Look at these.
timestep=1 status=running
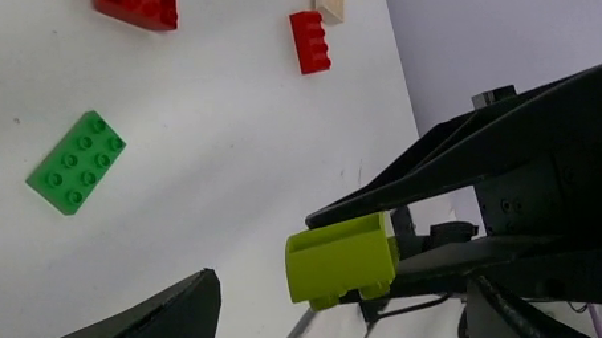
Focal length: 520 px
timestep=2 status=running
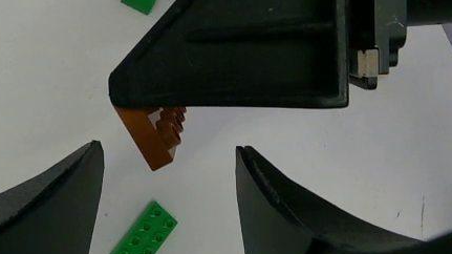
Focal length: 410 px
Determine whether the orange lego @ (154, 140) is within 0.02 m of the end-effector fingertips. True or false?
True.
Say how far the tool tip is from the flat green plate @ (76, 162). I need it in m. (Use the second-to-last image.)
0.25 m.
